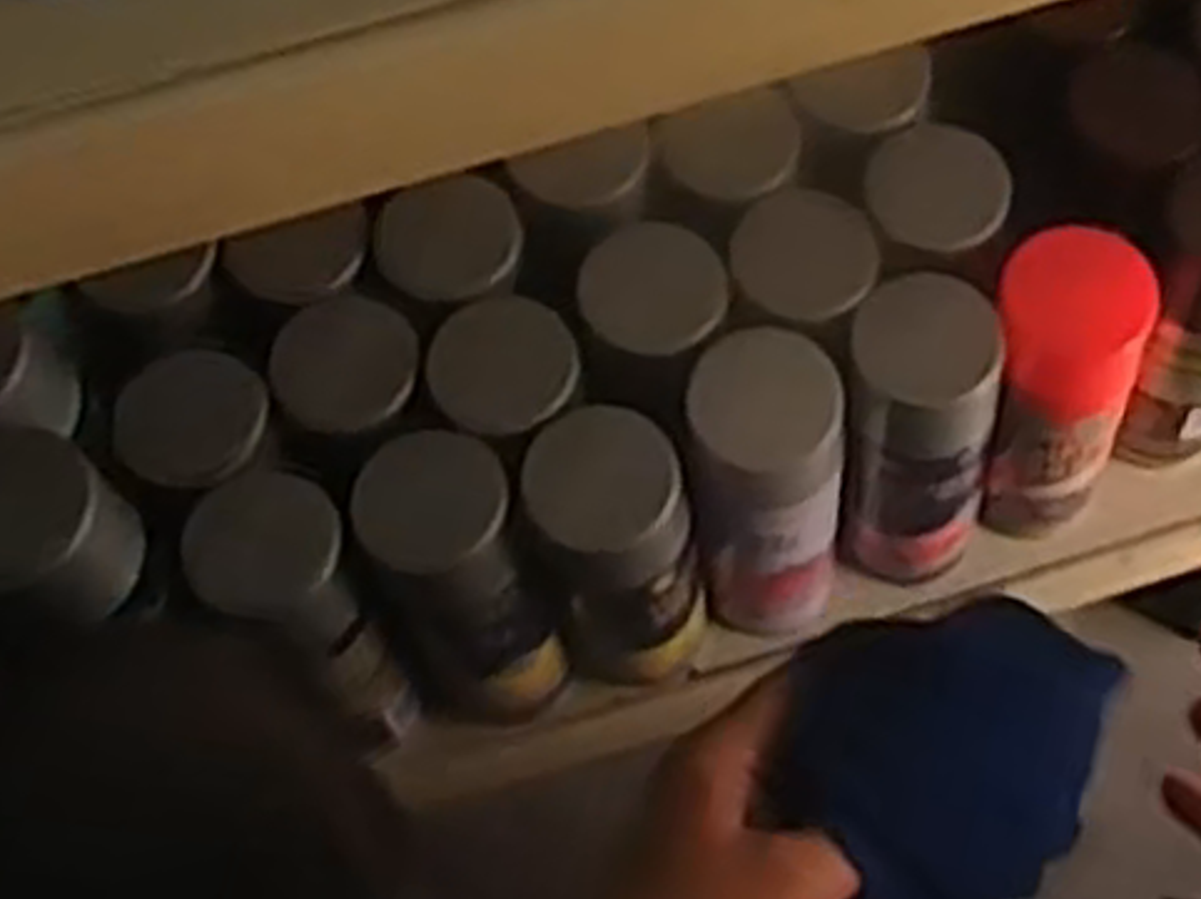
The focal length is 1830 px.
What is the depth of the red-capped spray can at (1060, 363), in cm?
81.4
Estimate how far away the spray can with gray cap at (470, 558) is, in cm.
79.7
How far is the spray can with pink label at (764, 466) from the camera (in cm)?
80.5
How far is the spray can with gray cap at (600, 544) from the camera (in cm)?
78.3
